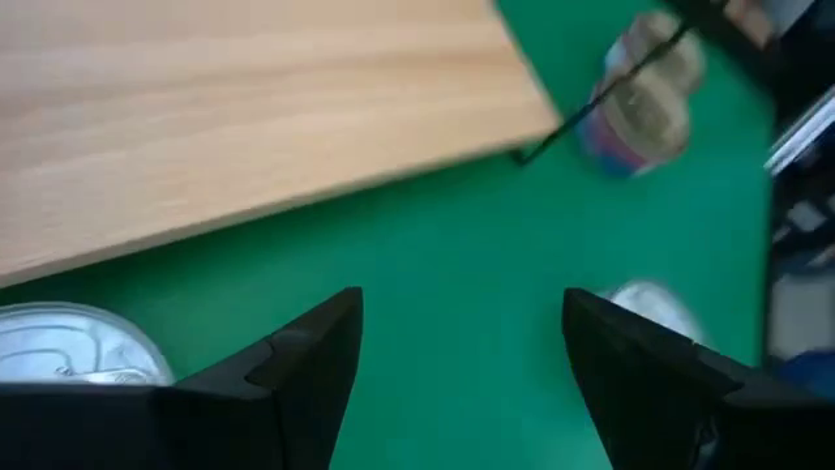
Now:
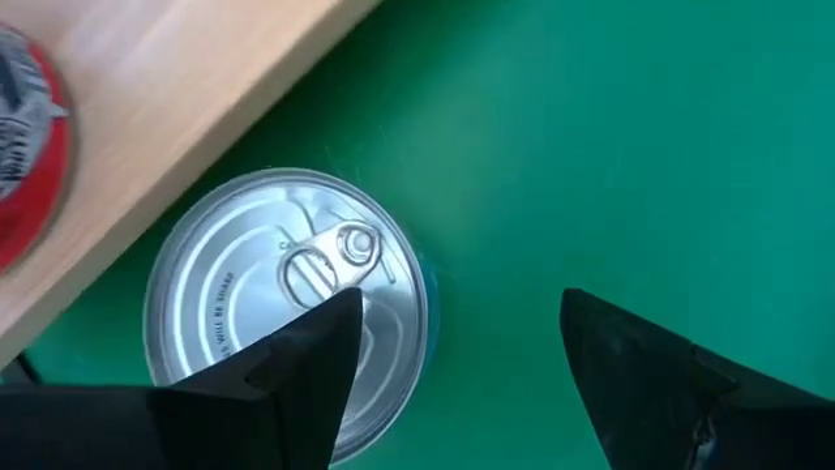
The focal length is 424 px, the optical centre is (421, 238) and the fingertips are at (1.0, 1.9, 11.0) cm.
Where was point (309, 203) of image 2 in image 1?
[105, 341]
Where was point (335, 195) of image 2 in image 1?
[130, 341]
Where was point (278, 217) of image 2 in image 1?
[70, 345]
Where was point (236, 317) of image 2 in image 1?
out of view
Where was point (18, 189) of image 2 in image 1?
out of view
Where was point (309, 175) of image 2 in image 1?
[111, 318]
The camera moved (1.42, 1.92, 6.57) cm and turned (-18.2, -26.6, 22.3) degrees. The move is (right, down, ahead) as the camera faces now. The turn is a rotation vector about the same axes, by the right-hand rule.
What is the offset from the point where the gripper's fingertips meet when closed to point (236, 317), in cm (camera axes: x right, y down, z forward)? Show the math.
Same point in image 1: out of view, so can't triangulate
Depth by eye ≈ 12.5 cm
Right of the camera = (x - centre x) * depth / focal length = (236 - 421) * 12.5 / 424 = -5.5 cm
Down from the camera = (y - centre y) * depth / focal length = (317 - 238) * 12.5 / 424 = 2.3 cm
From the fingertips = (right, down, depth) - fingertips = (-5.5, 2.3, 12.5) - (1.0, 1.9, 11.0) = (-6.5, 0.4, 1.5) cm
Between the fingers? no
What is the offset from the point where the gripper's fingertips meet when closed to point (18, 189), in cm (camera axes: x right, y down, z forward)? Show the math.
Same point in image 1: out of view, so can't triangulate
Depth by eye ≈ 10.5 cm
Right of the camera = (x - centre x) * depth / focal length = (18 - 421) * 10.5 / 424 = -10.0 cm
Down from the camera = (y - centre y) * depth / focal length = (189 - 238) * 10.5 / 424 = -1.2 cm
From the fingertips = (right, down, depth) - fingertips = (-10.0, -1.2, 10.5) - (1.0, 1.9, 11.0) = (-11.0, -3.1, -0.5) cm
Between the fingers? no
